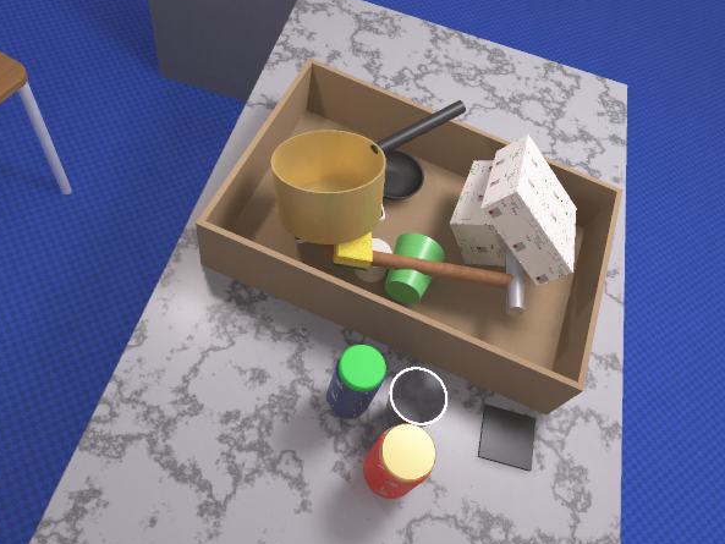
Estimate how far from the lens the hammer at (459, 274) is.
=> About 37.0 in.
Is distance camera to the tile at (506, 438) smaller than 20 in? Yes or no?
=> No.
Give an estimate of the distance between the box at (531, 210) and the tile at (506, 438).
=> About 13.5 in.
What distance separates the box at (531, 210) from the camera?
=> About 34.0 in.
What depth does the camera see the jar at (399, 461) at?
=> About 29.6 in.
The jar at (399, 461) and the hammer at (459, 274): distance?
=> About 12.5 in.
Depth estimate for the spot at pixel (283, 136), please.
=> About 42.9 in.
